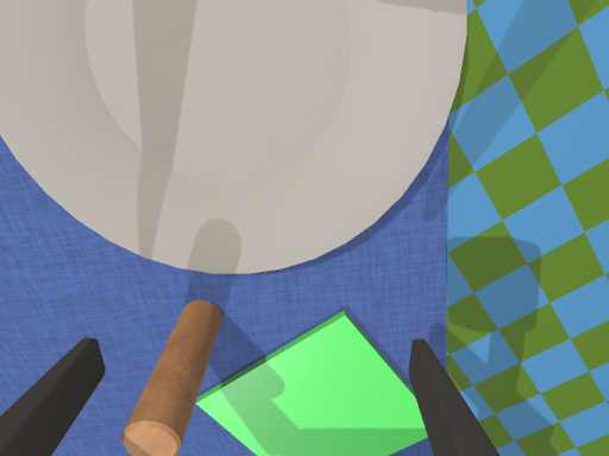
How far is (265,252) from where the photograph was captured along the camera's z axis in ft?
0.516

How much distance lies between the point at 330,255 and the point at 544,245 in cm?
9.7

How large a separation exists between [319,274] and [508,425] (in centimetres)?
15.0

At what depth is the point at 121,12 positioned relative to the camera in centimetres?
13.1

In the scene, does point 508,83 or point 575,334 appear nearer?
point 508,83

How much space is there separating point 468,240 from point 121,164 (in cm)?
15.0

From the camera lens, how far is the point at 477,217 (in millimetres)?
166

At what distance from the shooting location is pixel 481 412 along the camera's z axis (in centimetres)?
21.4

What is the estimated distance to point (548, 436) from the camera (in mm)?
222

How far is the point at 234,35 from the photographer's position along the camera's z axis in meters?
0.133

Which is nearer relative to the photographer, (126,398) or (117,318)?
(117,318)

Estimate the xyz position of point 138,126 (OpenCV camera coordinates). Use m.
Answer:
(-0.064, -0.039, 0.146)

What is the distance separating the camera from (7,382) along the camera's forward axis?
205 millimetres

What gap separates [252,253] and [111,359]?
0.107 m

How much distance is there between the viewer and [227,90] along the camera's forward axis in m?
0.141

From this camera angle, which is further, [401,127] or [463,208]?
[463,208]

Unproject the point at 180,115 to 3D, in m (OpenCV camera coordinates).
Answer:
(-0.047, -0.043, 0.144)
